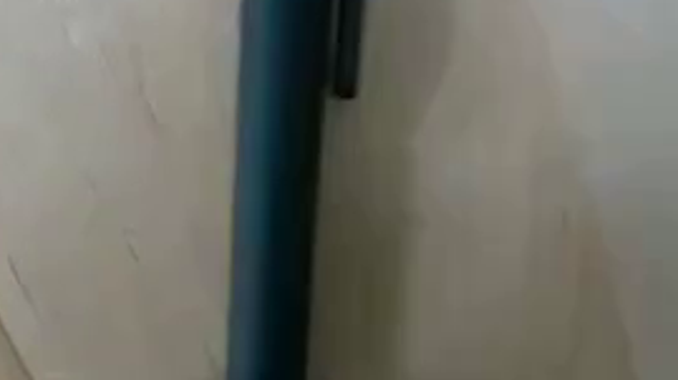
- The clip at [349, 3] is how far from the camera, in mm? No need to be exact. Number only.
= 102
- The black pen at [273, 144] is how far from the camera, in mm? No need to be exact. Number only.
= 95
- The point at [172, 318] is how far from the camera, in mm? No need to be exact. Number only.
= 108
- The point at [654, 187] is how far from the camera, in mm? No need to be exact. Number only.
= 115
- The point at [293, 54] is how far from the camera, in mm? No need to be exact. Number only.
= 95
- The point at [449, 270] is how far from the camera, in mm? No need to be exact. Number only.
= 113
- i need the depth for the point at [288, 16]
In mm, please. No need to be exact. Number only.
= 94
